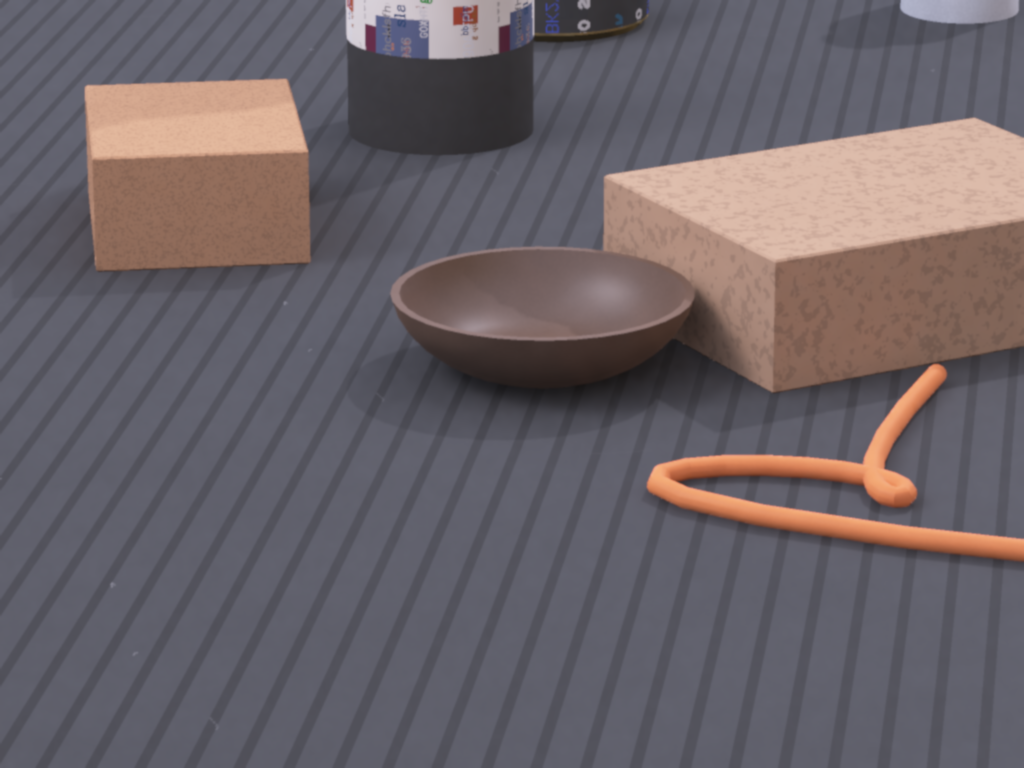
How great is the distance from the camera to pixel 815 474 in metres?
1.316

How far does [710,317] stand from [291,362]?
145mm

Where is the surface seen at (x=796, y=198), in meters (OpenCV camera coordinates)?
(0.099, -0.065, 1.448)

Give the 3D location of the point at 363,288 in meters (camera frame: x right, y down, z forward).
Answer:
(-0.054, -0.035, 1.507)

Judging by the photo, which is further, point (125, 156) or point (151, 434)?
point (125, 156)

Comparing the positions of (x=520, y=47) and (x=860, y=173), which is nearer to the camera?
(x=860, y=173)

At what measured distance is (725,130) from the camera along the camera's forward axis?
67.13 inches

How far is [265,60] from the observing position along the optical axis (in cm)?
181.3

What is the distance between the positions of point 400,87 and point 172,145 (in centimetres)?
16.4

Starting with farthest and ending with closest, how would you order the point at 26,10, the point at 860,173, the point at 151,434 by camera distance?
the point at 26,10 > the point at 860,173 > the point at 151,434

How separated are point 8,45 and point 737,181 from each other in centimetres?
48.4

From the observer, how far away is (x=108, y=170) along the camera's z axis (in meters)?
1.513

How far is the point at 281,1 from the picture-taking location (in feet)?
6.276

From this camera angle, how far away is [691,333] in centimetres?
143.9

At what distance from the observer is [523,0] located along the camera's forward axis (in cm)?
167.1

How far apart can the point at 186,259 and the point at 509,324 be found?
144 mm

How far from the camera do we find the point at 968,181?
146.8 cm
